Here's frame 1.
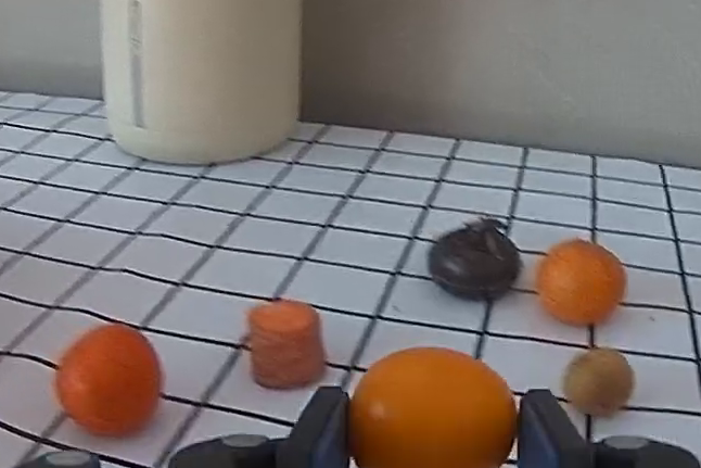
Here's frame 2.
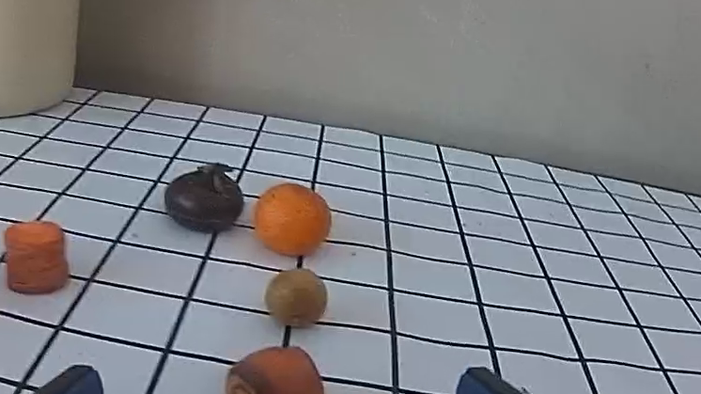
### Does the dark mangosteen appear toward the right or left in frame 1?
right

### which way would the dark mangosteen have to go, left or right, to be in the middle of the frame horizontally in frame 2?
right

